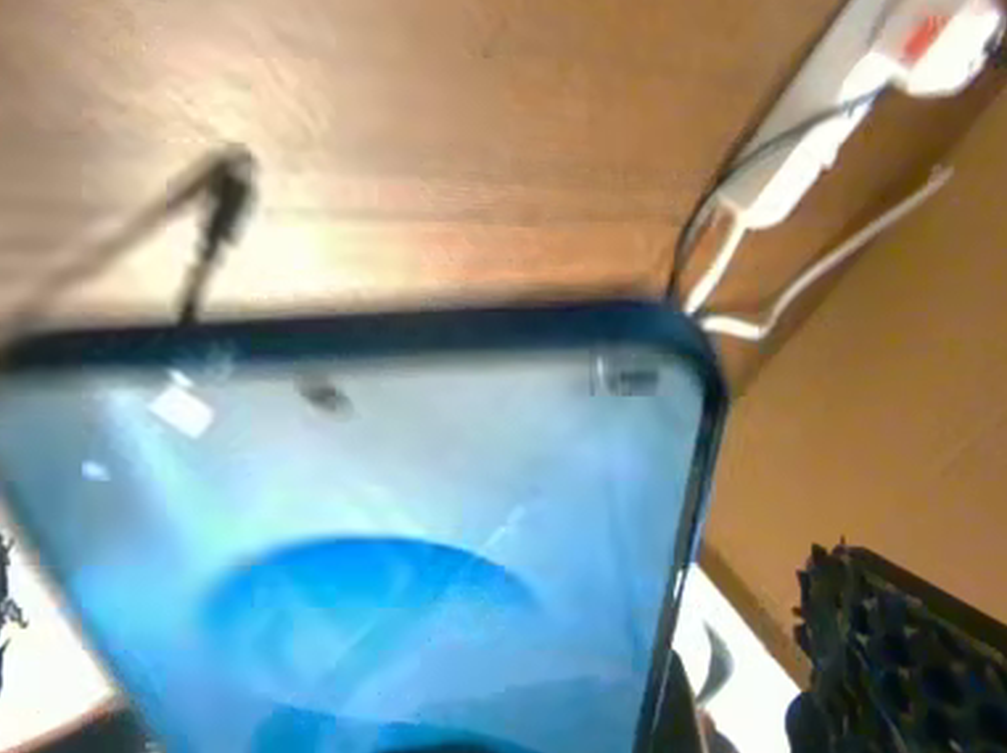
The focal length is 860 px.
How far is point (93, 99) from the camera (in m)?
0.204
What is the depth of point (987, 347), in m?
0.726
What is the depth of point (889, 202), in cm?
72.8
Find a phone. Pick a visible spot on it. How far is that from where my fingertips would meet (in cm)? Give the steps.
Where the fingertips would meet: pixel (413, 585), depth ≈ 9.5 cm
Phone: pixel (352, 508), depth ≈ 8.3 cm
Forward = object depth − fingertip depth = 8.3 − 9.5 = -1.2 cm
Right of the fingertips ≈ -0.6 cm
Down from the fingertips ≈ -1.2 cm
Total distance = √(forward² + right² + down²) = √((-1.2)² + (-0.6)² + (-1.2)²) = 1.8 cm
